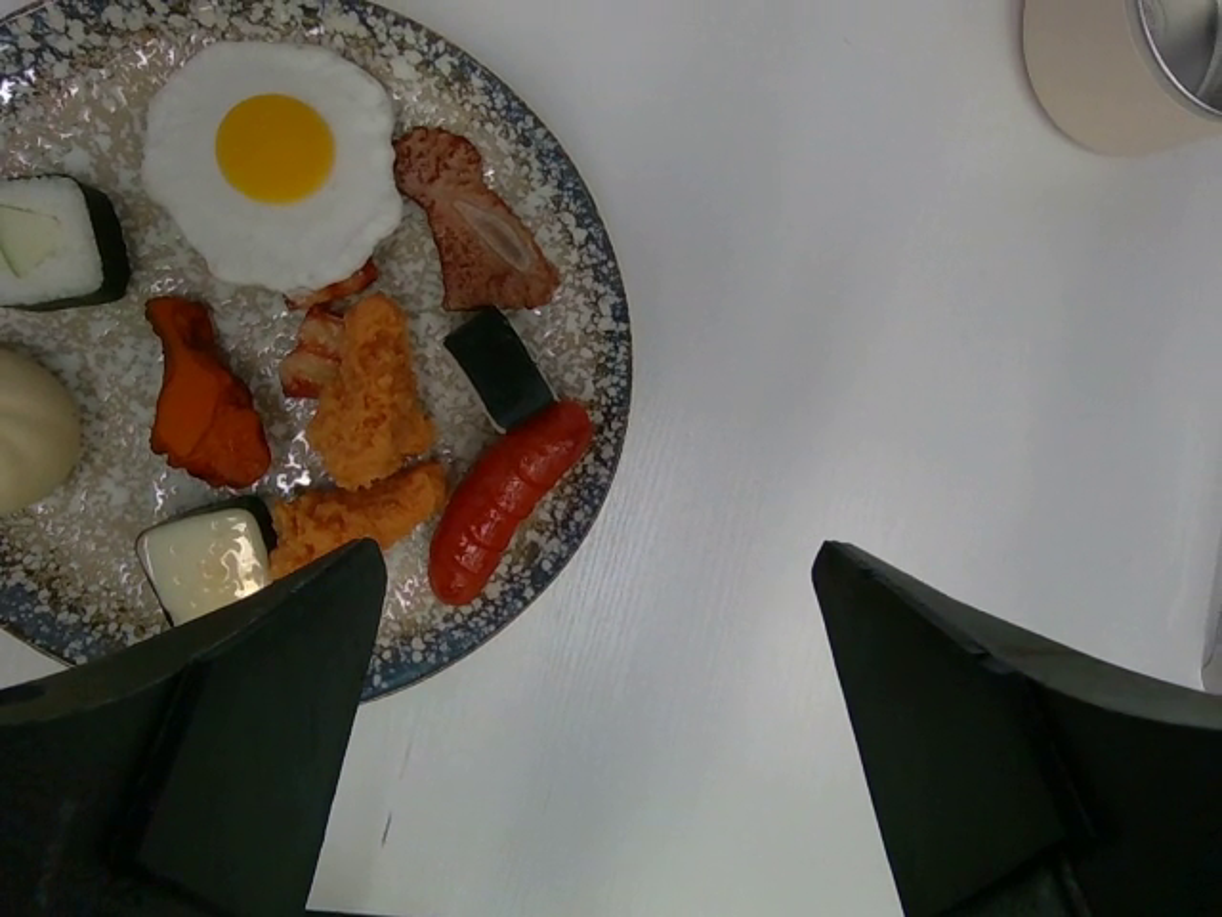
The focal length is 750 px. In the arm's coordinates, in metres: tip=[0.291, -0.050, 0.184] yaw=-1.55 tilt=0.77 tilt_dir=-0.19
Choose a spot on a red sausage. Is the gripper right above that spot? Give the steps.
Red sausage: pixel (531, 457)
Where the gripper would land: (535, 473)
Gap right in the image: about -0.002 m
Gap up in the image: about 0.006 m
Image right, in the arm's axes = (cos(yaw), sin(yaw)) = (cos(-1.55), sin(-1.55)) = (0.021, -1.000)
Image up, in the arm's axes = (-sin(yaw), cos(yaw)) = (1.000, 0.021)
Move = gap right * image right + gap up * image up = -0.002 * (0.021, -1.000) + 0.006 * (1.000, 0.021) = (0.006, 0.002) m
Goal = tip + move = (0.291, -0.050) + (0.006, 0.002) = (0.297, -0.048) m
Distance to move = sqrt(0.006^2 + 0.002^2) = 0.006 m
Lined up (within 0.02 m)? 0.006 < 0.02, so yes
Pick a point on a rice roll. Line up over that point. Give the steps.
Rice roll: pixel (62, 234)
Where the gripper would land: (535, 473)
Gap right in the image: about -0.159 m
Gap up in the image: about 0.082 m
Image right, in the arm's axes = (cos(yaw), sin(yaw)) = (cos(-1.55), sin(-1.55)) = (0.021, -1.000)
Image up, in the arm's axes = (-sin(yaw), cos(yaw)) = (1.000, 0.021)
Move = gap right * image right + gap up * image up = -0.159 * (0.021, -1.000) + 0.082 * (1.000, 0.021) = (0.079, 0.161) m
Goal = tip + move = (0.291, -0.050) + (0.079, 0.161) = (0.370, 0.111) m
Distance to move = sqrt(0.079^2 + 0.161^2) = 0.179 m
Already lined up (within 0.02 m)? 0.179 >= 0.02, so no
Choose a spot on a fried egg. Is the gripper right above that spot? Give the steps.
Fried egg: pixel (270, 157)
Where the gripper would land: (535, 473)
Gap right in the image: about -0.094 m
Gap up in the image: about 0.112 m
Image right, in the arm's axes = (cos(yaw), sin(yaw)) = (cos(-1.55), sin(-1.55)) = (0.021, -1.000)
Image up, in the arm's axes = (-sin(yaw), cos(yaw)) = (1.000, 0.021)
Move = gap right * image right + gap up * image up = -0.094 * (0.021, -1.000) + 0.112 * (1.000, 0.021) = (0.110, 0.096) m
Goal = tip + move = (0.291, -0.050) + (0.110, 0.096) = (0.401, 0.046) m
Distance to move = sqrt(0.110^2 + 0.096^2) = 0.146 m
Lined up (within 0.02 m)? 0.146 >= 0.02, so no
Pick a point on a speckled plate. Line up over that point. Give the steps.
Speckled plate: pixel (83, 65)
Where the gripper would land: (535, 473)
Gap right in the image: about -0.157 m
Gap up in the image: about 0.142 m
Image right, in the arm's axes = (cos(yaw), sin(yaw)) = (cos(-1.55), sin(-1.55)) = (0.021, -1.000)
Image up, in the arm's axes = (-sin(yaw), cos(yaw)) = (1.000, 0.021)
Move = gap right * image right + gap up * image up = -0.157 * (0.021, -1.000) + 0.142 * (1.000, 0.021) = (0.139, 0.160) m
Goal = tip + move = (0.291, -0.050) + (0.139, 0.160) = (0.430, 0.110) m
Distance to move = sqrt(0.139^2 + 0.160^2) = 0.212 m
Already lined up (within 0.02 m)? 0.212 >= 0.02, so no
